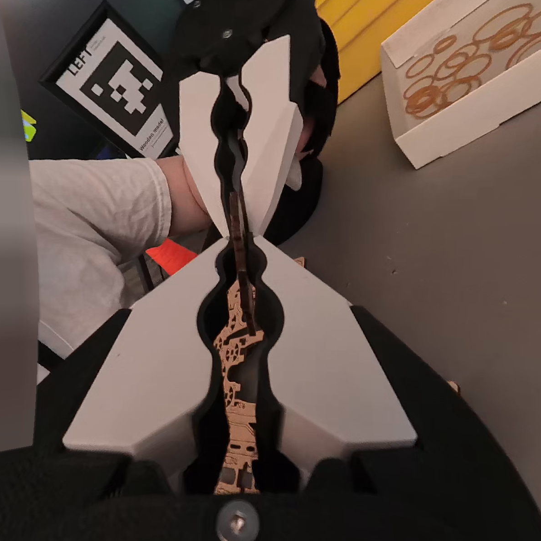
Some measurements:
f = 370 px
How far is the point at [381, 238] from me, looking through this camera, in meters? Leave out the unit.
0.277

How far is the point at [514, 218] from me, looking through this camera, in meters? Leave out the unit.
0.213

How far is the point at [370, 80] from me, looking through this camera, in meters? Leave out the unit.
0.441

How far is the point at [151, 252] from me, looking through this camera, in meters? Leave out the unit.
1.960

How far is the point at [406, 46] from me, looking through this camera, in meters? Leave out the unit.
0.386

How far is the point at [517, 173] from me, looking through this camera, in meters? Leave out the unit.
0.228

